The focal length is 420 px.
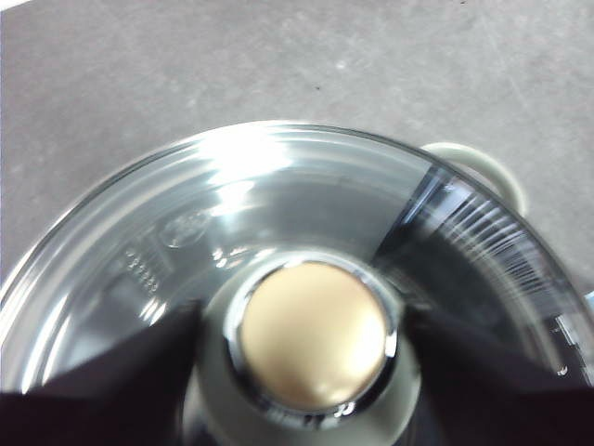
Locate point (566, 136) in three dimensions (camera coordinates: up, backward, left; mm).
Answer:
(82, -396, -246)

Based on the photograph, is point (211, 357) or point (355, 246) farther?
point (355, 246)

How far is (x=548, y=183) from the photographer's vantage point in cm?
37.0

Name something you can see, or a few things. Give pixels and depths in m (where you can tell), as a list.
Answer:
- knob [316, 335]: 0.113 m
- glass lid [279, 177]

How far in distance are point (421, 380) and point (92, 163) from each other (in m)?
0.340

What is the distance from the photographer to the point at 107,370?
3.40 inches

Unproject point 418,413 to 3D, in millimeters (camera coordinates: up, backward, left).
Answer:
(-69, -153, -41)

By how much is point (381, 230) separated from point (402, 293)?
0.040 m

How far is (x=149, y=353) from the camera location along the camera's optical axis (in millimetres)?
94

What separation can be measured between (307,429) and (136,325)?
0.118 m

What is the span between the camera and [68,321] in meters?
0.174

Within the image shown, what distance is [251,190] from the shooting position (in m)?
0.218

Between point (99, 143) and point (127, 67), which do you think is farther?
point (127, 67)

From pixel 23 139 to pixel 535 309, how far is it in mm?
412

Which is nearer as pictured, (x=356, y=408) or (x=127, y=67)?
(x=356, y=408)

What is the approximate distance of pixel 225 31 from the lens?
1.477 ft

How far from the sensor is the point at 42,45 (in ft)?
1.413

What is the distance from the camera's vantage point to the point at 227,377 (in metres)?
0.112
